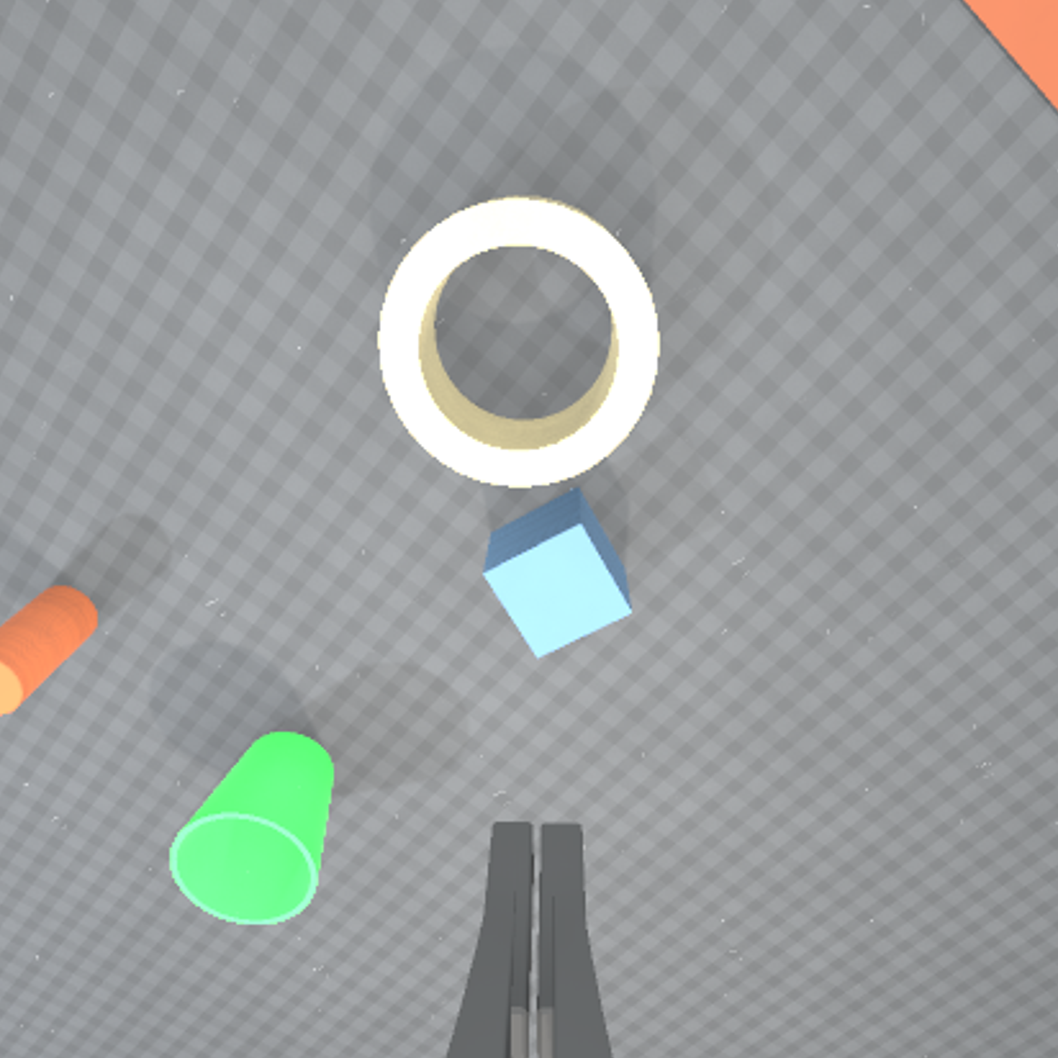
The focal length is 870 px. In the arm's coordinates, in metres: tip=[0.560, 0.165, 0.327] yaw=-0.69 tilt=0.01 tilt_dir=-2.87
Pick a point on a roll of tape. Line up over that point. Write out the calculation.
Roll of tape: at (476, 427)
Where the gripper would land: (552, 394)
Offset right in the picture ≈ -0.031 m
Offset up in the picture ≈ -0.006 m
Picture right, in the arm's axes = (cos(yaw), sin(yaw)) = (cos(-0.69), sin(-0.69)) = (0.771, -0.637)
Picture up, in the arm's axes = (-sin(yaw), cos(yaw)) = (0.637, 0.771)
Move = offset right × picture right + offset up × picture up = -0.031 × (0.771, -0.637) + (-0.006) × (0.637, 0.771) = (-0.028, 0.015) m
Goal = tip + move = (0.560, 0.165) + (-0.028, 0.015) = (0.532, 0.180) m
Distance to move = √((-0.028)² + 0.015²) = 0.032 m
Lined up before the move (within 0.02 m)? 0.032 ≥ 0.02, so no
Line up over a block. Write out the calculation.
Block: at (558, 573)
Where the gripper would land: (552, 394)
Offset right in the picture ≈ 0.004 m
Offset up in the picture ≈ -0.066 m
Picture right, in the arm's axes = (cos(yaw), sin(yaw)) = (cos(-0.69), sin(-0.69)) = (0.771, -0.637)
Picture up, in the arm's axes = (-sin(yaw), cos(yaw)) = (0.637, 0.771)
Move = offset right × picture right + offset up × picture up = 0.004 × (0.771, -0.637) + (-0.066) × (0.637, 0.771) = (-0.039, -0.053) m
Goal = tip + move = (0.560, 0.165) + (-0.039, -0.053) = (0.521, 0.112) m
Distance to move = √((-0.039)² + (-0.053)²) = 0.066 m
Lined up before the move (within 0.02 m)? 0.066 ≥ 0.02, so no
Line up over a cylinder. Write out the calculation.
Cylinder: at (24, 650)
Where the gripper would land: (552, 394)
Offset right in the picture ≈ -0.233 m
Offset up in the picture ≈ -0.099 m
Picture right, in the arm's axes = (cos(yaw), sin(yaw)) = (cos(-0.69), sin(-0.69)) = (0.771, -0.637)
Picture up, in the arm's axes = (-sin(yaw), cos(yaw)) = (0.637, 0.771)
Move = offset right × picture right + offset up × picture up = -0.233 × (0.771, -0.637) + (-0.099) × (0.637, 0.771) = (-0.243, 0.072) m
Goal = tip + move = (0.560, 0.165) + (-0.243, 0.072) = (0.317, 0.237) m
Distance to move = √((-0.243)² + 0.072²) = 0.253 m
Lined up before the move (within 0.02 m)? 0.253 ≥ 0.02, so no
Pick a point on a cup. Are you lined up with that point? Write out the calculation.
Cup: at (252, 853)
Where the gripper would land: (552, 394)
Offset right in the picture ≈ -0.155 m
Offset up in the picture ≈ -0.228 m
Picture right, in the arm's axes = (cos(yaw), sin(yaw)) = (cos(-0.69), sin(-0.69)) = (0.771, -0.637)
Picture up, in the arm's axes = (-sin(yaw), cos(yaw)) = (0.637, 0.771)
Move = offset right × picture right + offset up × picture up = -0.155 × (0.771, -0.637) + (-0.228) × (0.637, 0.771) = (-0.265, -0.077) m
Goal = tip + move = (0.560, 0.165) + (-0.265, -0.077) = (0.295, 0.088) m
Distance to move = √((-0.265)² + (-0.077)²) = 0.276 m
Lined up (within 0.02 m)? 0.276 ≥ 0.02, so no
